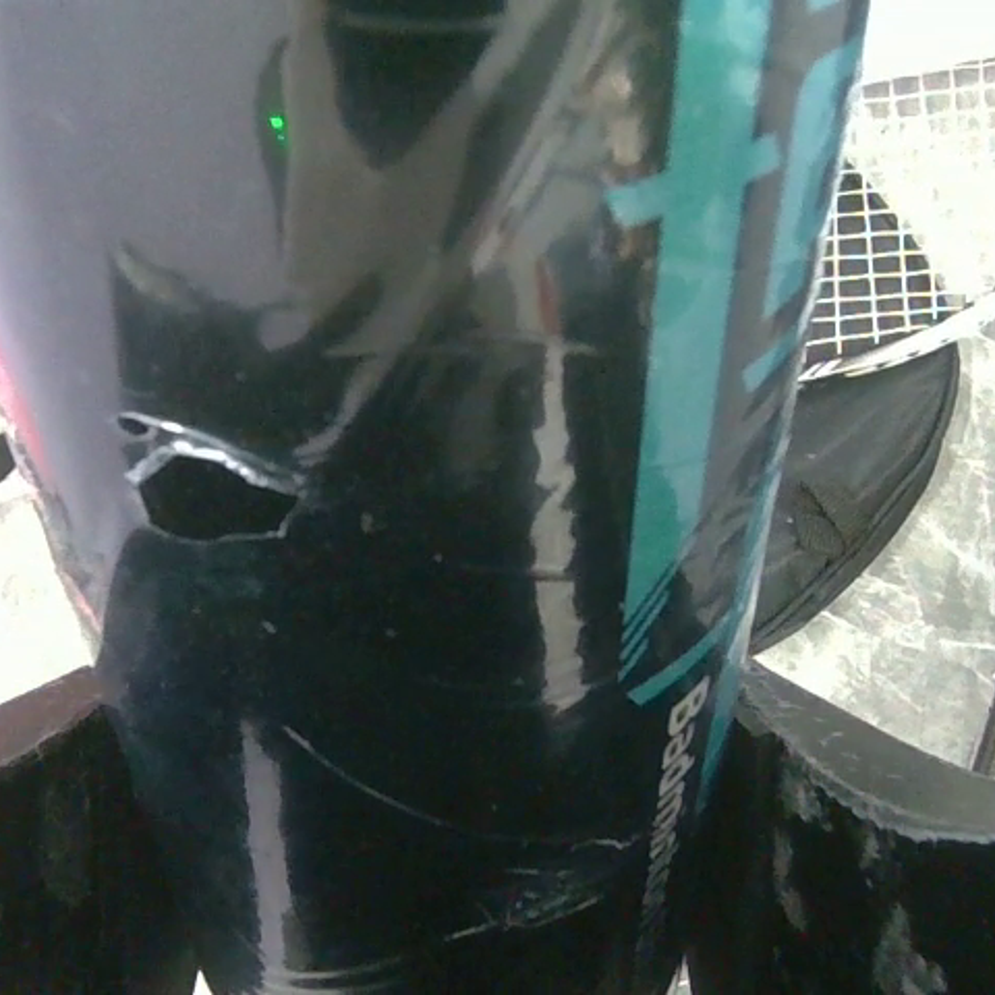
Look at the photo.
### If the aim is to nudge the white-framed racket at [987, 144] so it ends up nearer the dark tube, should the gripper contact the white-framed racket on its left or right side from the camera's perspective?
Right

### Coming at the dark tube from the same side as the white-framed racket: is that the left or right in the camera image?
Right

